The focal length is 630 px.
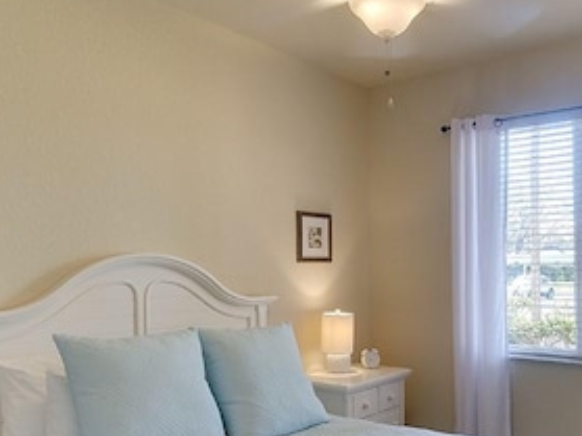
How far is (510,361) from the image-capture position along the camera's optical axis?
3535 millimetres

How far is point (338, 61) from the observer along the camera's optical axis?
12.8 feet

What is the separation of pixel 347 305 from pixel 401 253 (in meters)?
0.50

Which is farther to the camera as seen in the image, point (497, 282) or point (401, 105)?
point (401, 105)

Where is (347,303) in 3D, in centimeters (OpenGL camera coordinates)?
(39, -57, -410)

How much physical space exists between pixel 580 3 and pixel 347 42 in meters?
1.25

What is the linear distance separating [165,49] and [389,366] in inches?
94.6

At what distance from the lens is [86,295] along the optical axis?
2702 mm

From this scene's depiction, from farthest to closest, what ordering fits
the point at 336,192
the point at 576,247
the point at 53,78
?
the point at 336,192, the point at 576,247, the point at 53,78

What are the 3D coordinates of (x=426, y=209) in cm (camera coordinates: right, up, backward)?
(90, 5, -402)

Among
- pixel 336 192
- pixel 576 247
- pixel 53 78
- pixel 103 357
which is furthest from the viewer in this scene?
pixel 336 192

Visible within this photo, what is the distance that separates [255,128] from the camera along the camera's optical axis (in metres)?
3.60

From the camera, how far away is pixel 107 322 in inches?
108

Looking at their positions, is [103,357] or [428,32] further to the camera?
[428,32]

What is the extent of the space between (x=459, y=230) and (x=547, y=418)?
1204 millimetres

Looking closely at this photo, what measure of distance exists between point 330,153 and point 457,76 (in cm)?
94

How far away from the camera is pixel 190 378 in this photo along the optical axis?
2392mm

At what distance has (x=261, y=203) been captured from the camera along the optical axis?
3595 millimetres

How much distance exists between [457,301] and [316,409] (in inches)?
52.6

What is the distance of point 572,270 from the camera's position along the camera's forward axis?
337cm

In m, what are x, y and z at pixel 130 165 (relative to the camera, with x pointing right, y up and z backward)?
(-0.72, 0.23, -3.00)

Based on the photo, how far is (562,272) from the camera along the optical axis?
11.2ft

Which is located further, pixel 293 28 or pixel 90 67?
pixel 293 28
